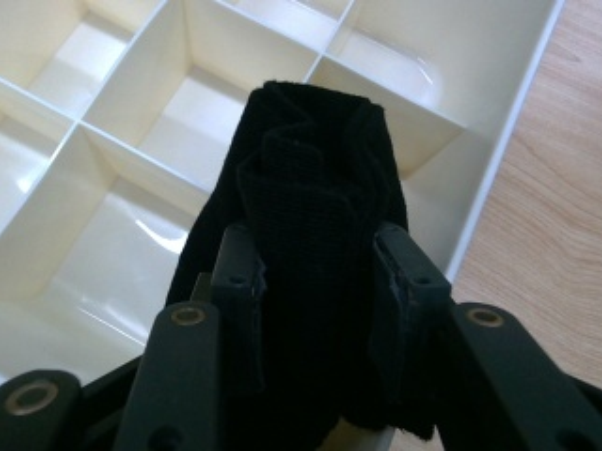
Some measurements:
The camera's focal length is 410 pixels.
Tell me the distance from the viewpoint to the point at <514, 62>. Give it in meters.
0.133 meters.

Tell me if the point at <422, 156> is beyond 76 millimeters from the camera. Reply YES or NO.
YES.

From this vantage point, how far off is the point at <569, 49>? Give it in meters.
0.222 meters.

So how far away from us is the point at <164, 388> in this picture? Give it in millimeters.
53 millimeters.

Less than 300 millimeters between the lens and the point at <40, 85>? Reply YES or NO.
YES.

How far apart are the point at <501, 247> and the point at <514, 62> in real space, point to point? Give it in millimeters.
86 millimeters.

